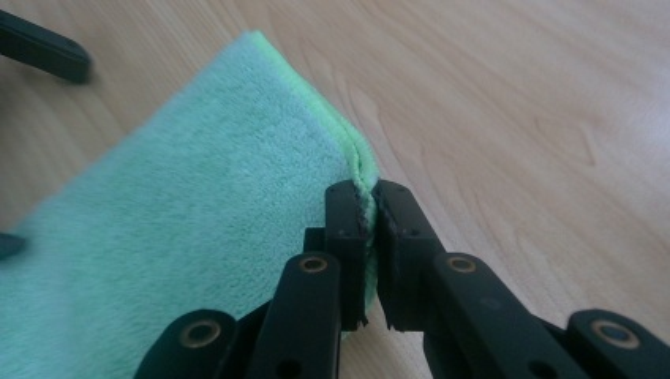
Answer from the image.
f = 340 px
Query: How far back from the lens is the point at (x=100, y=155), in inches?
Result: Around 7 in.
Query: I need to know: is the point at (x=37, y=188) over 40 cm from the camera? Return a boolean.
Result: false
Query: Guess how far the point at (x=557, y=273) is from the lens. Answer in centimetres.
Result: It's about 13 cm away.
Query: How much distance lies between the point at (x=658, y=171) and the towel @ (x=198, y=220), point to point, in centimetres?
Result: 20 cm
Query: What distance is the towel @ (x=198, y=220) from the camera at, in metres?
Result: The depth is 0.14 m.
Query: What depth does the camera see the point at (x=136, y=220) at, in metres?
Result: I'd say 0.14 m.
